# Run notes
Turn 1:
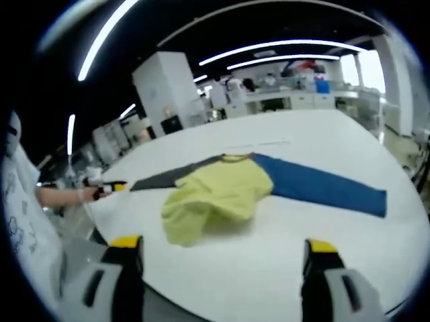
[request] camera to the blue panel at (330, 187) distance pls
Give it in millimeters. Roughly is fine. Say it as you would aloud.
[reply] Two hundred fifty-eight millimetres
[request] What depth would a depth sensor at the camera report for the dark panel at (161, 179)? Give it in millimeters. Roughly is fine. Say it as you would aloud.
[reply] Five hundred fifty-seven millimetres
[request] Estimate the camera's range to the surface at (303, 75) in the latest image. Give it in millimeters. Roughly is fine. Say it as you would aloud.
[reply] Four thousand two hundred sixty-one millimetres
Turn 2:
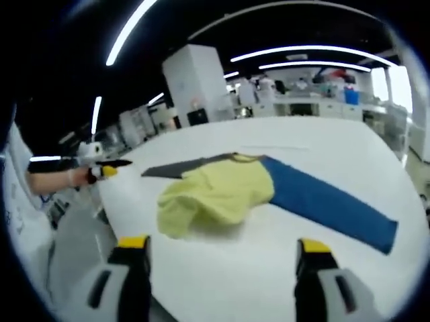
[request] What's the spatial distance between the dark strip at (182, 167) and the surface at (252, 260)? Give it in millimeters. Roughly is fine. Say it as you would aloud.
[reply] Four hundred sixty millimetres
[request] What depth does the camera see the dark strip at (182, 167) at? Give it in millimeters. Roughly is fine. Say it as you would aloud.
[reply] Five hundred sixty-three millimetres
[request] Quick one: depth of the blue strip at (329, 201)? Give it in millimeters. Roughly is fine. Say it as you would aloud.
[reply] Two hundred twenty-six millimetres
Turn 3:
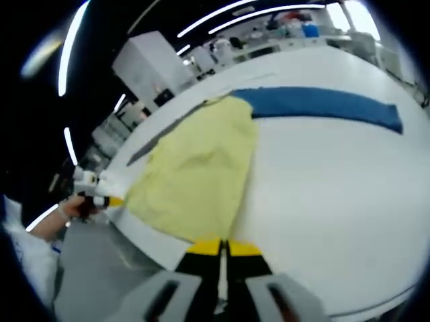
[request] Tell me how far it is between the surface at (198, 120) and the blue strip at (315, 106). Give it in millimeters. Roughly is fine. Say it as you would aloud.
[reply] Two hundred ninety-seven millimetres
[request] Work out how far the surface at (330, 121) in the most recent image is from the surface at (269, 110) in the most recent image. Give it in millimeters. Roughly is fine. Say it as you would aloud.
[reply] One hundred nineteen millimetres
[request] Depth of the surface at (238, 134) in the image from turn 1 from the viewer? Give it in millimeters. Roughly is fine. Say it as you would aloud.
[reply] Seven hundred thirty-two millimetres
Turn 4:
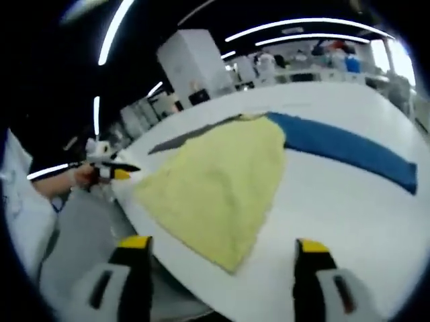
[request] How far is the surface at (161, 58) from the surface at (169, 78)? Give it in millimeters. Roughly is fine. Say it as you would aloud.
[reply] Six hundred thirty-five millimetres
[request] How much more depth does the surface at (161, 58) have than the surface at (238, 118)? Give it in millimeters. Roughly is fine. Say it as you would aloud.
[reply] One thousand eight hundred sixty millimetres
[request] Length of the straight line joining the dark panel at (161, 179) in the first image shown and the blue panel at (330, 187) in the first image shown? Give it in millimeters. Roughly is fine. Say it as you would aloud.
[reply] Five hundred eighty-eight millimetres
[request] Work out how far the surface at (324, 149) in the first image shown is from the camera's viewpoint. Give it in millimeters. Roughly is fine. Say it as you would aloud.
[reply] Three hundred eighty-four millimetres
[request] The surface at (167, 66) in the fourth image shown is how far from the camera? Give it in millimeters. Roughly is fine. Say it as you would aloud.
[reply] Two thousand four hundred forty-four millimetres
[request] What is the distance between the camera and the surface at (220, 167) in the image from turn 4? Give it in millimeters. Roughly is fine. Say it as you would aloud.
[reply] Two hundred seventy-five millimetres
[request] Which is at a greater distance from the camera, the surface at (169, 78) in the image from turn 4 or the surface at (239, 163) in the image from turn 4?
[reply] The surface at (169, 78) in the image from turn 4
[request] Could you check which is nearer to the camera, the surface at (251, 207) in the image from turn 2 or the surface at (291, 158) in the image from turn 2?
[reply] The surface at (251, 207) in the image from turn 2
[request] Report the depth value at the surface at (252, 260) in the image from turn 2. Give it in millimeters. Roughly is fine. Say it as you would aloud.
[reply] One hundred eighty-five millimetres
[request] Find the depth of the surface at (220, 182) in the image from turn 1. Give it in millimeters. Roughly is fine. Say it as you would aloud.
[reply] Four hundred millimetres
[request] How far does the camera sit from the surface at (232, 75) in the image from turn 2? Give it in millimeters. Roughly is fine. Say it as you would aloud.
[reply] Four thousand eight hundred eighty millimetres
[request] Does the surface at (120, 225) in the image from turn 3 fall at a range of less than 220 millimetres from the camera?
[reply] No
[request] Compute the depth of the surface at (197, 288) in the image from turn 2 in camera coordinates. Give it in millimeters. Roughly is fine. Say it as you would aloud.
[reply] One hundred fifty-nine millimetres
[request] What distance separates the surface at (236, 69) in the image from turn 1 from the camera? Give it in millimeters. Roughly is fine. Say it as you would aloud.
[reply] Five thousand two hundred fifty-six millimetres
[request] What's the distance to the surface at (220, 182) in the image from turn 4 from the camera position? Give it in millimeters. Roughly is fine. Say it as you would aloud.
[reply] Two hundred forty-two millimetres
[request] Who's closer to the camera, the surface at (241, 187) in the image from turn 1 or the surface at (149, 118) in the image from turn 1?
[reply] The surface at (241, 187) in the image from turn 1
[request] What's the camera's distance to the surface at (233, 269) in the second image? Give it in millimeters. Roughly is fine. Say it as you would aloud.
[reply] One hundred seventy-nine millimetres
